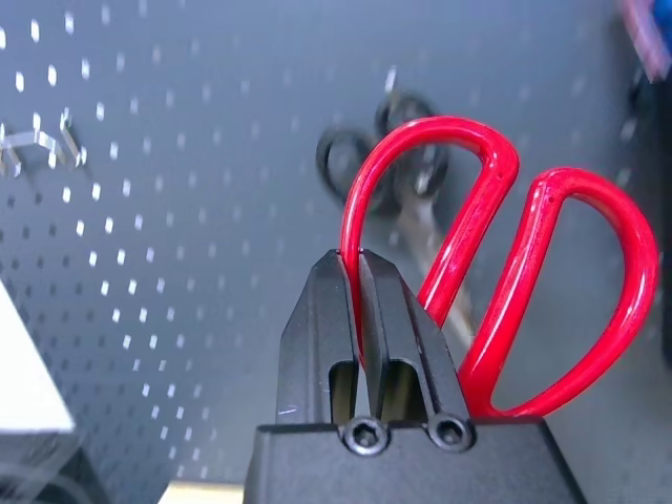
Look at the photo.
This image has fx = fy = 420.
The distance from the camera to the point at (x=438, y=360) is 8.5 cm.
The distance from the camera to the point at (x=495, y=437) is 6.3 cm.
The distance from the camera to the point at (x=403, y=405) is 8.9 cm.
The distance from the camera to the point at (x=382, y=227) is 22.4 cm.
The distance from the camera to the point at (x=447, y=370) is 8.3 cm.
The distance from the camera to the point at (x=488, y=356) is 10.8 cm.
